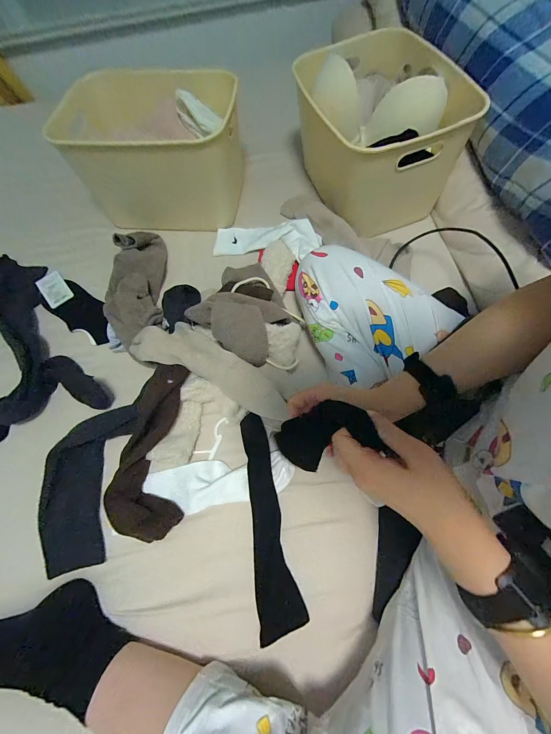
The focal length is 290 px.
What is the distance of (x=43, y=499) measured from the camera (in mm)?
437

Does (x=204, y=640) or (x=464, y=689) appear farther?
(x=204, y=640)

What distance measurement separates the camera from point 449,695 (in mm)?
278

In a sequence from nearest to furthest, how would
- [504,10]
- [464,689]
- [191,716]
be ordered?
[464,689] → [191,716] → [504,10]

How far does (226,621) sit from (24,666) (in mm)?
272

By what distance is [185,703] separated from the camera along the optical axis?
325 mm

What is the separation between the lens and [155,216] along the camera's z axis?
0.678 m

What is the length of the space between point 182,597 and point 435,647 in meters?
0.325

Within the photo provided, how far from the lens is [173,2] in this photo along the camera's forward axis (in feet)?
2.855

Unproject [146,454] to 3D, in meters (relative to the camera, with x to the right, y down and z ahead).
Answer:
(-0.206, 0.140, 0.457)

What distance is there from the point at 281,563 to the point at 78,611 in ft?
1.023

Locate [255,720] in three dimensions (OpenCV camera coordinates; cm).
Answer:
(-2.1, 37.2, 30.0)

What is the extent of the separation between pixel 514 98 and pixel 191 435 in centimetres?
74.5

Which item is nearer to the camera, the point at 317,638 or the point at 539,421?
the point at 539,421

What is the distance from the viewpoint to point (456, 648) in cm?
30.2

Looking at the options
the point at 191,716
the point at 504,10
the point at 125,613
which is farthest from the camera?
the point at 504,10

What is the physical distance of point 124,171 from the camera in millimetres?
557

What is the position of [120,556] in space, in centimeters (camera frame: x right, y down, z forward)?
(-23.7, 29.0, 43.8)

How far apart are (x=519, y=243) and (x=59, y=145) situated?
0.840m

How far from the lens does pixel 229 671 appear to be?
36.4 cm

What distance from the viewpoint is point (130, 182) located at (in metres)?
0.581

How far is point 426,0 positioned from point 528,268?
63.4 centimetres
